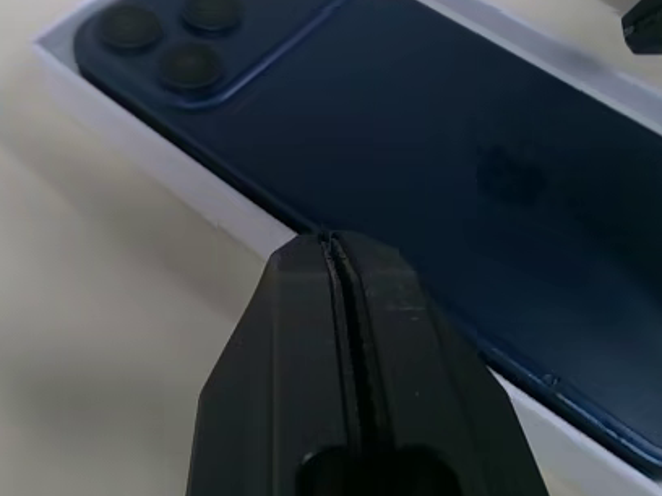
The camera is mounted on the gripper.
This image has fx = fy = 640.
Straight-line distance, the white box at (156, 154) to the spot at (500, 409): 0.104 m.
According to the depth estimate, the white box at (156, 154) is 0.145 m from the camera.
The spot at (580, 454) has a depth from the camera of 0.122 m.
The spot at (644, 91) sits 0.172 m from the camera.
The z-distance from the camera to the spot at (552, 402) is 0.122 m.
